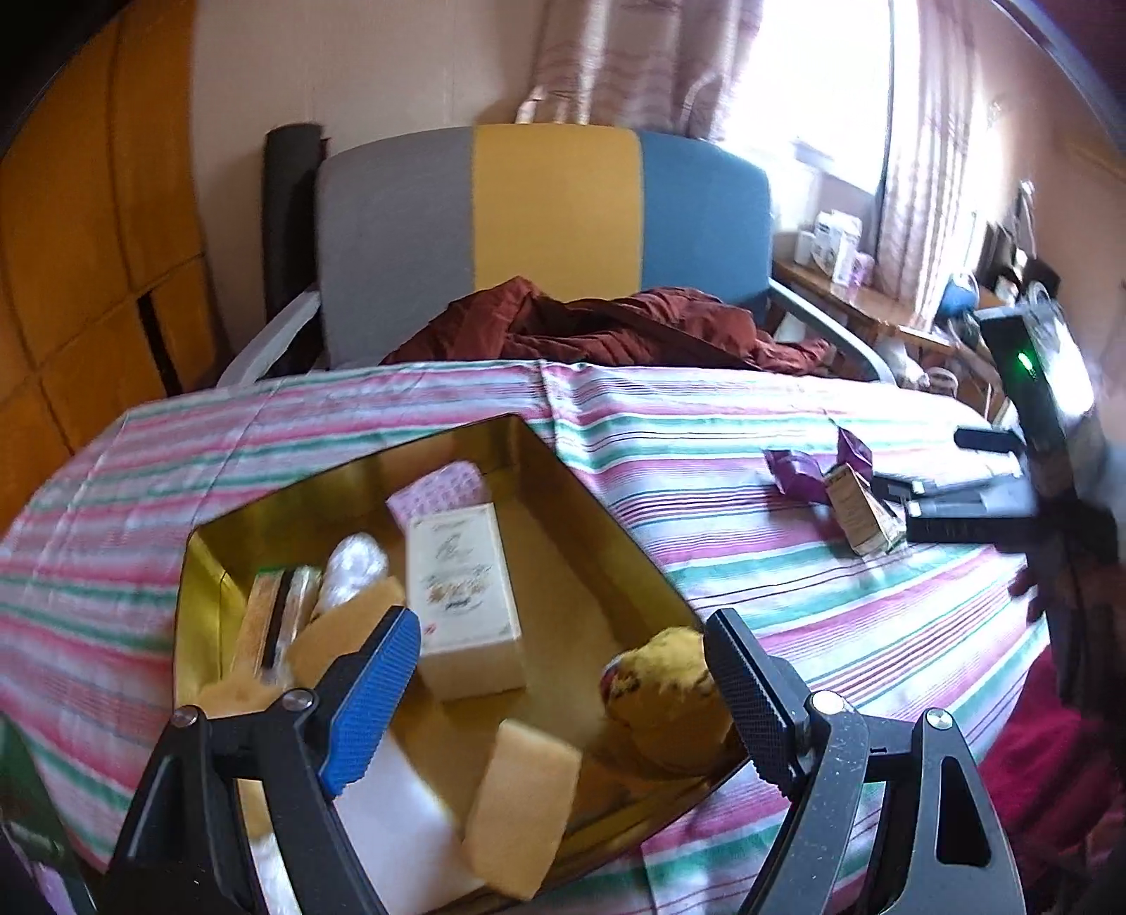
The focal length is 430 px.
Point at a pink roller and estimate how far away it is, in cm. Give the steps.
Pixel: (440, 490)
Edge pixels: (390, 511), (482, 477)
Apparent span = √((482 − 390)² + (511 − 477)²) = 98 px
Actual span ≈ 6.9 cm
Distance from the camera = focal length × actual span / apparent span = 430 × 6.9 / 98 = 30.3 cm
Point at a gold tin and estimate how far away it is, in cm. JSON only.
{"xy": [212, 578], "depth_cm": 24.2}
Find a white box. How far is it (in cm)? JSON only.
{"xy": [462, 571], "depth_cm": 21.8}
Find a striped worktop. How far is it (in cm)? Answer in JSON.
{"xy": [775, 606], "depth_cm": 26.6}
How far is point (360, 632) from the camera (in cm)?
18.5
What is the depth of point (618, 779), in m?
0.187
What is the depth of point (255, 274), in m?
0.954
